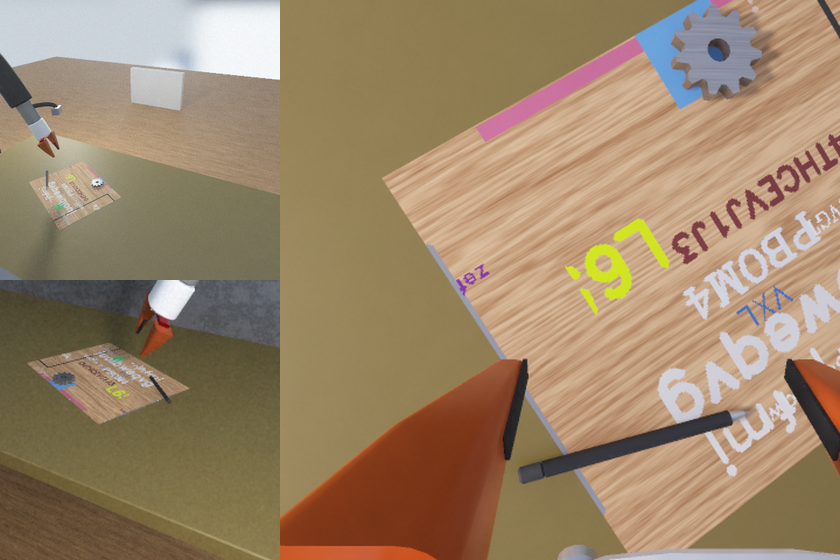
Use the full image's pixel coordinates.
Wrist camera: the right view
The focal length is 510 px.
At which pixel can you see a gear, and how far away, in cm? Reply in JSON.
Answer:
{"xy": [729, 47], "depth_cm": 23.2}

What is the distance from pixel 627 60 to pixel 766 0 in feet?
0.257

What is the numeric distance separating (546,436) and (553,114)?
0.143 m

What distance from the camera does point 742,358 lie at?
234 mm

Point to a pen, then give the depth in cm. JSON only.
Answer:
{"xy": [628, 445], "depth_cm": 22.0}

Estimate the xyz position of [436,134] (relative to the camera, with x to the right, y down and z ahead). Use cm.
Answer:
(-5.3, -6.3, 22.5)

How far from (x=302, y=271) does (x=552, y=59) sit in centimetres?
14.1

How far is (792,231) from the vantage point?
23.9 cm

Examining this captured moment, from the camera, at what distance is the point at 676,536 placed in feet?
0.745

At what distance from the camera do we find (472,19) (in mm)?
228

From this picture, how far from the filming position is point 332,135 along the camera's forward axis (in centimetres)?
22.0

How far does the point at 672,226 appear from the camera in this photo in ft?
0.764

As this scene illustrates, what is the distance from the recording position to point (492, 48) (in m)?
0.229

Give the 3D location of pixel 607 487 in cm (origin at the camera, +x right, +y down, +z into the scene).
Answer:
(2.1, 9.2, 22.5)

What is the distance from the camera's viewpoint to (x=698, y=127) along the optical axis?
236mm
